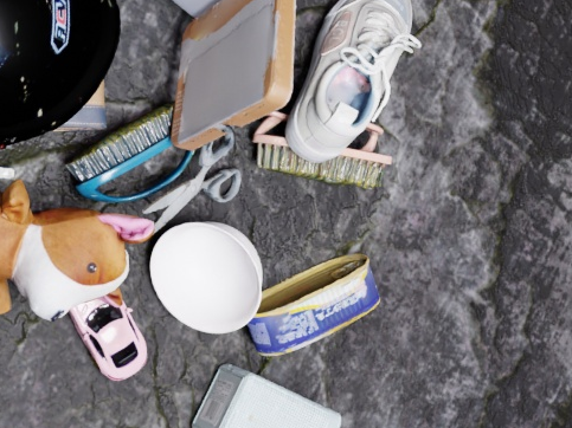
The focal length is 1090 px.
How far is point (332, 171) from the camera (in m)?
1.095
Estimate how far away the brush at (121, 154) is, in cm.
106.3
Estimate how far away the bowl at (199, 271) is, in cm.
107.9
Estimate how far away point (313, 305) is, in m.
1.094
